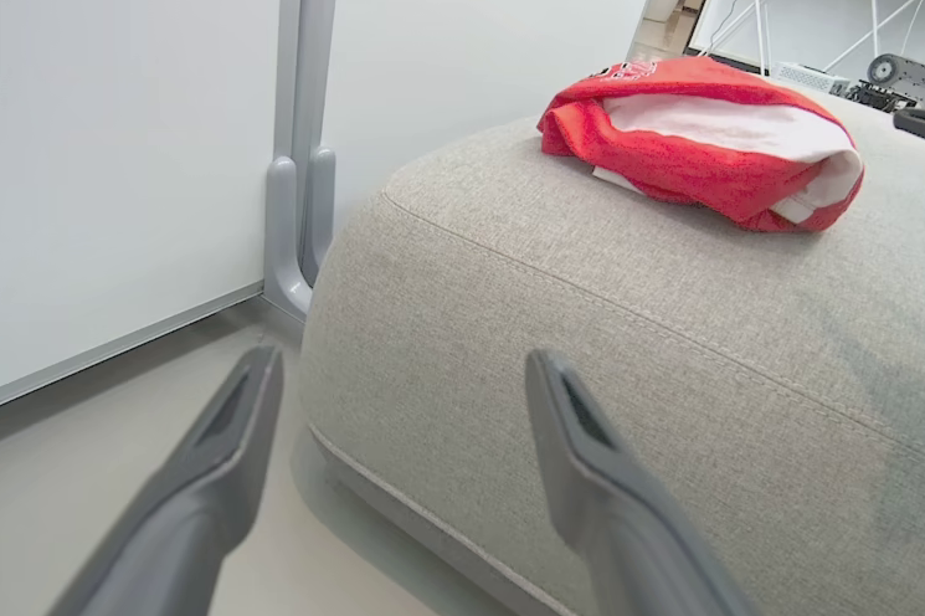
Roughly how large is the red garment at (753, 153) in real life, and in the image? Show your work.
Real span ≈ 20.1 cm
Opposite edges: (569, 88), (857, 191)
Span in the image = √((857 − 569)² + (191 − 88)²) = 306 px
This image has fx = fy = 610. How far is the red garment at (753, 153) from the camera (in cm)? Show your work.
Depth = focal length × real span / span in the image = 610 × 20.1 / 306 = 40.1 cm
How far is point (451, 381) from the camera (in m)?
0.406
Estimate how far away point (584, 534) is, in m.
0.085
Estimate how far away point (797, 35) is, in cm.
338.5
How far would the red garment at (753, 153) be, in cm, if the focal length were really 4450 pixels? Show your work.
Depth = focal length × real span / span in the image = 4450 × 20.1 / 306 = 292.3 cm
